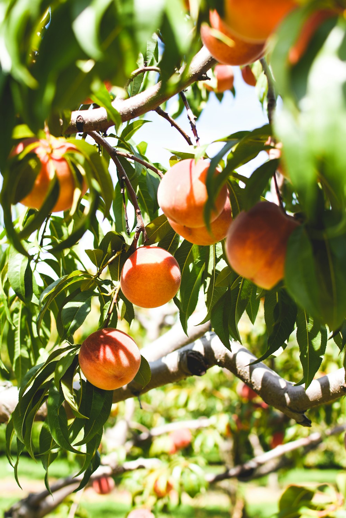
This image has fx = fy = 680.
Measured across, the thin twig at <128, 186> comes to 0.6 centimeters.
In this photo, of the ripe peach at <260, 244> and the green leaf at <190, 278>, the more distant one is the green leaf.
A grasp on the tree branch at <140, 98> requires a jaw opening of about 2.2 centimeters.
The real width of the ripe peach at <260, 244> is roughly 7.0 centimeters.
